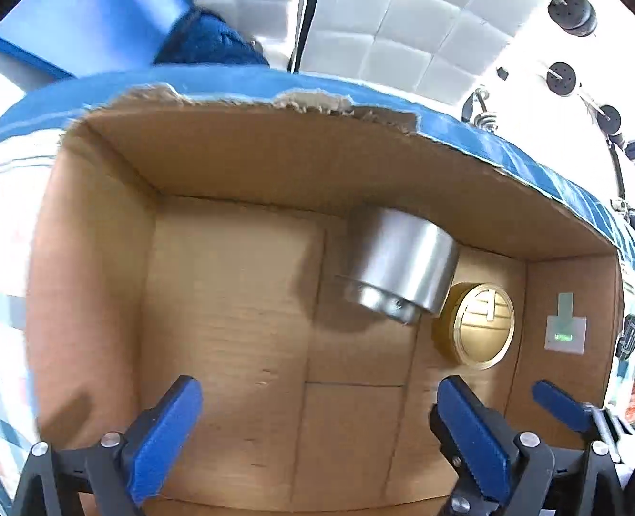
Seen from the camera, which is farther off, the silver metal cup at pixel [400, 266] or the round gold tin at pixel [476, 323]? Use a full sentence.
Between the silver metal cup at pixel [400, 266] and the round gold tin at pixel [476, 323], the one lying at greater depth is the round gold tin.

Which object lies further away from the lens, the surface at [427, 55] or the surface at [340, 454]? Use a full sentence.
Between the surface at [340, 454] and the surface at [427, 55], the one that lies farther from the camera is the surface at [427, 55].

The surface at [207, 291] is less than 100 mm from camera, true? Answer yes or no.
no

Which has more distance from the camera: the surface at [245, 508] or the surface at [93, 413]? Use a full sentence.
For the surface at [93, 413] versus the surface at [245, 508], the deeper object is the surface at [245, 508].

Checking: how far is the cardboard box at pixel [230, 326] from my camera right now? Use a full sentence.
The distance between the lens and the cardboard box at pixel [230, 326] is 188 mm.

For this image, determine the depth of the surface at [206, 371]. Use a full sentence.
Looking through the camera, the surface at [206, 371] is about 182 mm away.

